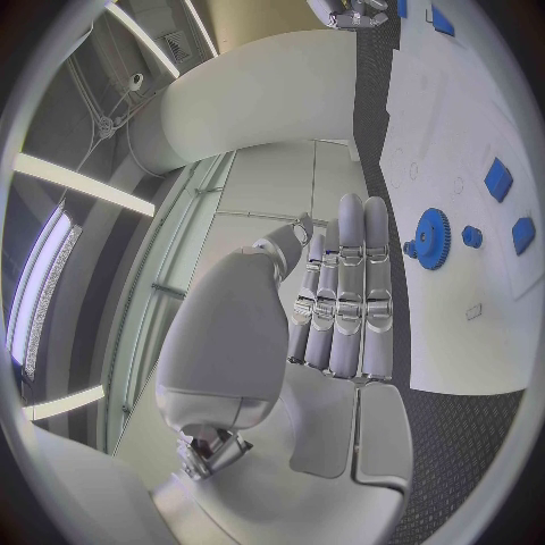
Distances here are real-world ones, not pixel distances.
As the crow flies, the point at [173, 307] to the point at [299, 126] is 1607 millimeters.
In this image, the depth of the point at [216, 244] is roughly 1129 millimeters.
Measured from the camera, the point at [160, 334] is 1085 millimeters away.
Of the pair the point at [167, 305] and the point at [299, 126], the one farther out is the point at [167, 305].
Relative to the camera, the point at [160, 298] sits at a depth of 1209 millimeters.
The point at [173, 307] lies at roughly 1168 millimeters from the camera.
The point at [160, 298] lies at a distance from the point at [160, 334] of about 281 millimeters.
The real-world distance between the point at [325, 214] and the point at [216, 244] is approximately 858 millimeters.
